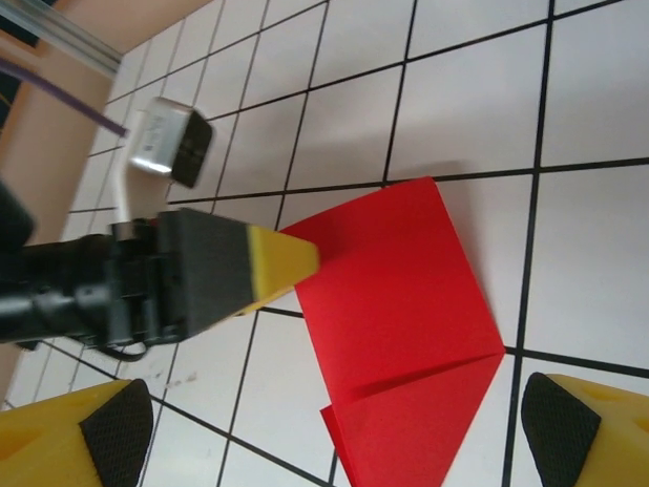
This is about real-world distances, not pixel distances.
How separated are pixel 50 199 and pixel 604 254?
794 mm

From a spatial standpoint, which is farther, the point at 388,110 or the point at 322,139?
the point at 322,139

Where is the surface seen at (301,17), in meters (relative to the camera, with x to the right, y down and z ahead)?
(-0.023, -0.229, 0.419)

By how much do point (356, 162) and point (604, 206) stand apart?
0.545 ft

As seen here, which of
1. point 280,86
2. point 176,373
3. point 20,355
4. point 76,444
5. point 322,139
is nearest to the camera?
point 76,444

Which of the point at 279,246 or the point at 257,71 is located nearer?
the point at 279,246

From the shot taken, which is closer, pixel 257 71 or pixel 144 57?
pixel 257 71

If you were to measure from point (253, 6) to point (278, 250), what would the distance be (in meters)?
0.411

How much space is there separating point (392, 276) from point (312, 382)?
100mm

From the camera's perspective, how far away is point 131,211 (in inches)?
8.63

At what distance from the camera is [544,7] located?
0.254m

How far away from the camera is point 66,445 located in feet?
0.217

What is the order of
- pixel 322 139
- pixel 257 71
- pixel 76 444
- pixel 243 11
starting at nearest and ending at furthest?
1. pixel 76 444
2. pixel 322 139
3. pixel 257 71
4. pixel 243 11

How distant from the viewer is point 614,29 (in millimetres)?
225

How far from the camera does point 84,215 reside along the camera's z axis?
63.4 centimetres

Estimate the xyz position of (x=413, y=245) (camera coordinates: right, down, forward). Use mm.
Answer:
(51, 1, 238)

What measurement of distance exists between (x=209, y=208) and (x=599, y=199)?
33.6cm

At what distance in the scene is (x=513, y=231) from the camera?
0.748 ft

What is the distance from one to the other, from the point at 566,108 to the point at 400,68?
0.424 ft

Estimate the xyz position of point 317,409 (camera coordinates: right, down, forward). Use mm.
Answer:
(-4, 110, 273)

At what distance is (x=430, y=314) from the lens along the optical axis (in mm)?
228

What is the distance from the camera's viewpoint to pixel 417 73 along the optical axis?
0.303 metres

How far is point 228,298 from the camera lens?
18.9 cm
